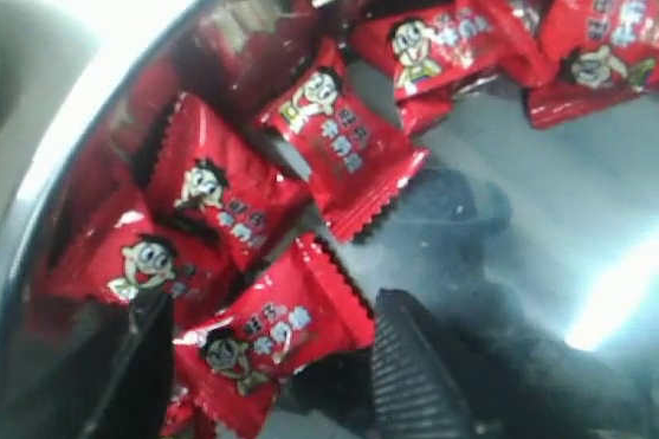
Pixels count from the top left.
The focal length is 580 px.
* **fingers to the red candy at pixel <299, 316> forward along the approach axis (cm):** 1
